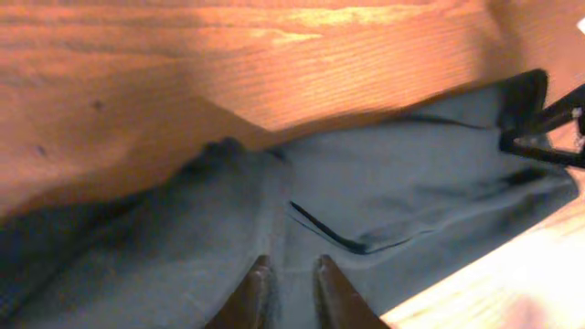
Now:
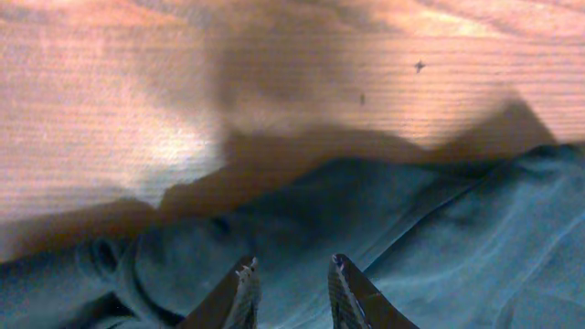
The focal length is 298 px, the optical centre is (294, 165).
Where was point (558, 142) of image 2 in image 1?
[273, 134]
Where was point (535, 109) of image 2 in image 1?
[236, 112]
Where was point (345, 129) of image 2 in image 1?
[32, 185]
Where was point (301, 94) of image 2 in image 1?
out of view
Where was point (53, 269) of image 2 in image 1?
out of view
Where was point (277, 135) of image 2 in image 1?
out of view
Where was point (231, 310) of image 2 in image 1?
on the gripper
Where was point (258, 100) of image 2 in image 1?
out of view
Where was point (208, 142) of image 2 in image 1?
out of view
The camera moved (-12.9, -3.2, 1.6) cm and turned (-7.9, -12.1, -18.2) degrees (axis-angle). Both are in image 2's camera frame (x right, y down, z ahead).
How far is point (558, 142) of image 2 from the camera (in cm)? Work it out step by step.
Same point in image 1: (273, 134)
Lens distortion: small
Corrected for the turn = (273, 134) rotated by (7.9, 12.1, 18.2) degrees = (353, 96)
Shift in x = 353 - 558 = -205 px
Pixels from centre = 353 - 294 = 59 px
Depth = (focal length * move right - pixels from centre * move ahead) / shift = (298 * (-12.9) - 59 * 1.6) / (-205) = (-3844.2 - 94.4) / (-205) = -3938.6 / (-205) = 19.2 cm
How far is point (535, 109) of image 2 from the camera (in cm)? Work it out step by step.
Same point in image 1: (236, 112)
Lens distortion: small
Corrected for the turn = (236, 112) rotated by (7.9, 12.1, 18.2) degrees = (324, 64)
Shift in x = 324 - 535 = -211 px
Pixels from centre = 324 - 294 = 30 px
Depth = (focal length * move right - pixels from centre * move ahead) / shift = (298 * (-12.9) - 30 * 1.6) / (-211) = (-3844.2 - 48) / (-211) = -3892.2 / (-211) = 18.4 cm
